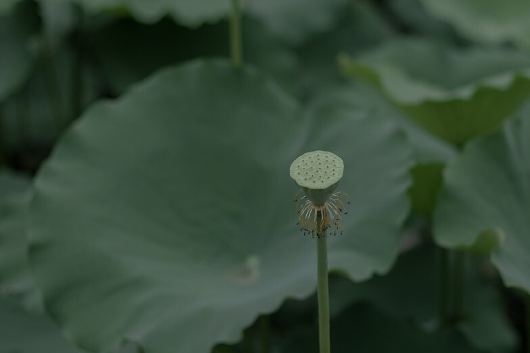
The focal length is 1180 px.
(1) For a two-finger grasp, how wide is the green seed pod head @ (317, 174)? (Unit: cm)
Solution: about 5 cm
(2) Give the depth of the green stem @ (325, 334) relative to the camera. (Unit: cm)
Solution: about 126 cm
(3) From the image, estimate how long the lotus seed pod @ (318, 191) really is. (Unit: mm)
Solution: about 83 mm
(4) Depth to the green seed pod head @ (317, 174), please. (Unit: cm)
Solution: about 114 cm
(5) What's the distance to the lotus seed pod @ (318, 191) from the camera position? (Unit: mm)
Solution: about 1137 mm
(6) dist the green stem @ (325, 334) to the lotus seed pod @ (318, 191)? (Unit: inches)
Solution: about 8 in
